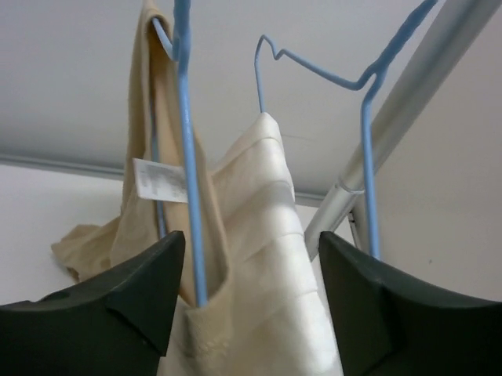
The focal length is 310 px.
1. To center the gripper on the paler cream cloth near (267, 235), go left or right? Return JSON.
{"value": "right"}
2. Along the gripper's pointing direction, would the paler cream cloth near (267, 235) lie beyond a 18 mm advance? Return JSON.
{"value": true}
